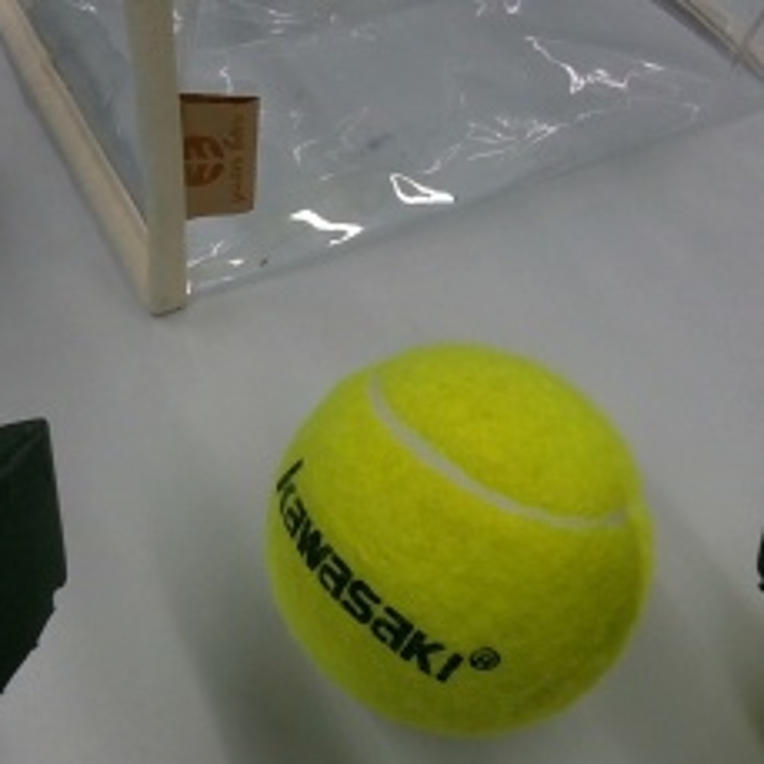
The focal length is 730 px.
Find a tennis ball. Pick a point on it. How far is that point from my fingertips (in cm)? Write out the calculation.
Where the fingertips would meet: pixel (406, 441), depth ≈ 11.2 cm
Tennis ball: pixel (462, 515), depth ≈ 10.0 cm
Forward = object depth - fingertip depth = 10.0 - 11.2 = -1.2 cm
Right of the fingertips ≈ 0.7 cm
Down from the fingertips ≈ 1.0 cm
Straight-line distance = √(forward² + right² + down²) = √((-1.2)² + 0.7² + 1.0²) = 1.7 cm
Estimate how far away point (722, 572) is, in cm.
16.5
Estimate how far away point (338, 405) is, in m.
0.12
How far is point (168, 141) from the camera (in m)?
0.16
